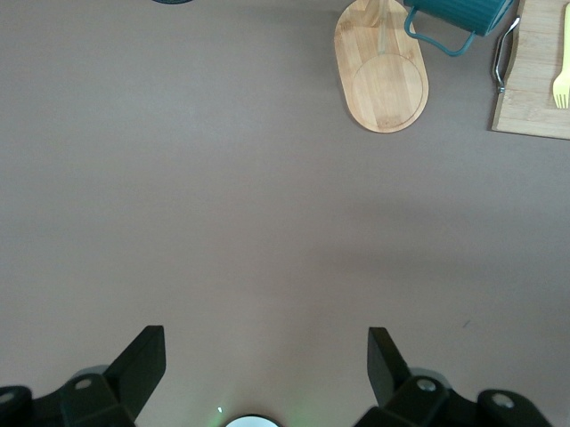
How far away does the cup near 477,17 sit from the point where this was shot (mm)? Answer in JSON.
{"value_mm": 345}
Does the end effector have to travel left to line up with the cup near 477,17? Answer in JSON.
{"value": false}
